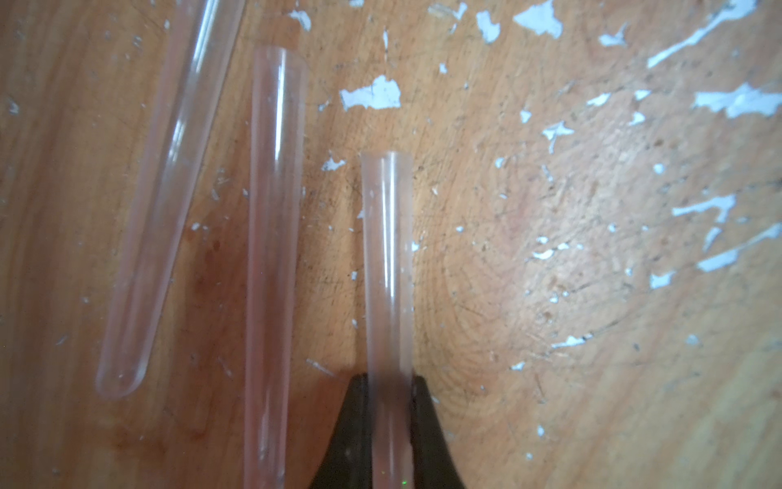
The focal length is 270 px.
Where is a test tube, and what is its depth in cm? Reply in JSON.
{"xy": [395, 331], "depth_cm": 9.4}
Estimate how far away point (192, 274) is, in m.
0.10
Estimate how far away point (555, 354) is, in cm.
9.0
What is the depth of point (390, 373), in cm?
9.6
